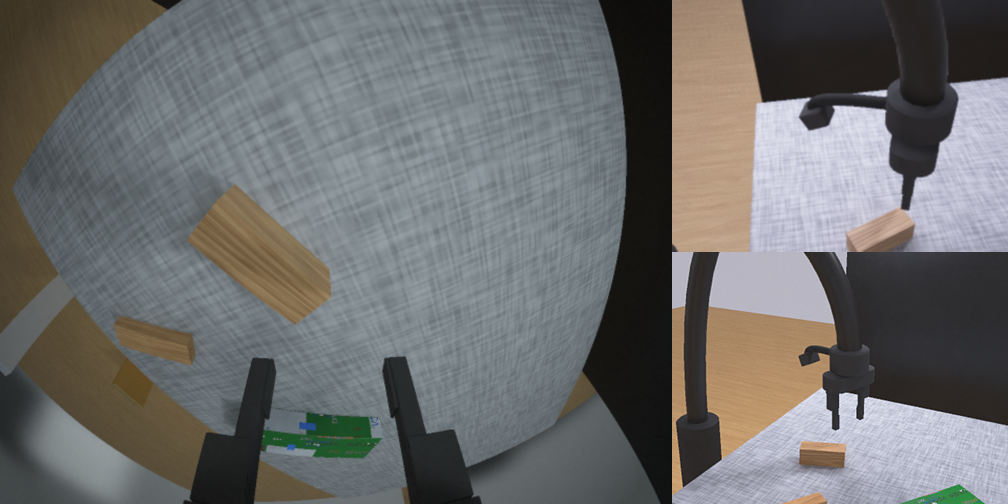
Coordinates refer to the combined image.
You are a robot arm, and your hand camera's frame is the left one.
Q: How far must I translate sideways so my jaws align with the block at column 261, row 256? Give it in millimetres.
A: Probably 36 millimetres left.
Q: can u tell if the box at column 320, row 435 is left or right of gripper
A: I'm going with left.
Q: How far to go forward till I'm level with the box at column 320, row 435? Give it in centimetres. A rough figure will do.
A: Around 5 centimetres to go.
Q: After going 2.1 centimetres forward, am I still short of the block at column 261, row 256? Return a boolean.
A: True
